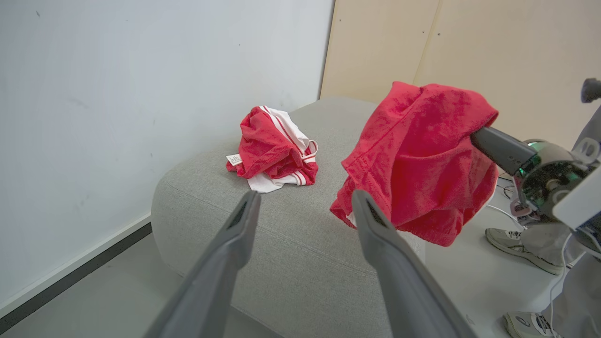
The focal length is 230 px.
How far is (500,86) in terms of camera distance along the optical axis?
104.7cm

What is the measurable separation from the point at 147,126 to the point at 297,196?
19.86 inches

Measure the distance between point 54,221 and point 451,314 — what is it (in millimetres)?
751

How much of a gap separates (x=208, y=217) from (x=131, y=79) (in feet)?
1.405

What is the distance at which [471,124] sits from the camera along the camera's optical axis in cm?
18.8

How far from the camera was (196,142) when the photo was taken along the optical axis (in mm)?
815

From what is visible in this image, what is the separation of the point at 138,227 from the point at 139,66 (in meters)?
0.469

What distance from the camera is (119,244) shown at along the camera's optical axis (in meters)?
0.660

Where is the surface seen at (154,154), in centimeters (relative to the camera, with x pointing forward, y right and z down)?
(67.8, -44.2, -7.4)

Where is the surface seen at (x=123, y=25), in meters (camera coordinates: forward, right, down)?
(0.495, -0.403, -0.350)

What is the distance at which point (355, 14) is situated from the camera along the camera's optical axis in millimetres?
1272

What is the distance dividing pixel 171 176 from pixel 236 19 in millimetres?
626

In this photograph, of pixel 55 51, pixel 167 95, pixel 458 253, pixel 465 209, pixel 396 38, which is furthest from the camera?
pixel 396 38

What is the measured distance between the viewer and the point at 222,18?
2.380 ft

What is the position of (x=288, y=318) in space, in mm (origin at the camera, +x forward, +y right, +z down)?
(405, -24, 251)

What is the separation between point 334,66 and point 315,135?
1024 millimetres

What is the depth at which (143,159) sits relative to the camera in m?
0.653

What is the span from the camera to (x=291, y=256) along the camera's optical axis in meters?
0.370

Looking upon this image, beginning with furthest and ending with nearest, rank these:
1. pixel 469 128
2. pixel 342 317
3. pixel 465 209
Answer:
1. pixel 342 317
2. pixel 465 209
3. pixel 469 128

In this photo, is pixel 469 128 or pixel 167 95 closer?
pixel 469 128

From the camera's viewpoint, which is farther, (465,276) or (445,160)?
(465,276)

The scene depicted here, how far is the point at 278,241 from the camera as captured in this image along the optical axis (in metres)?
0.380

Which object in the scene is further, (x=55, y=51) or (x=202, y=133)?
(x=202, y=133)
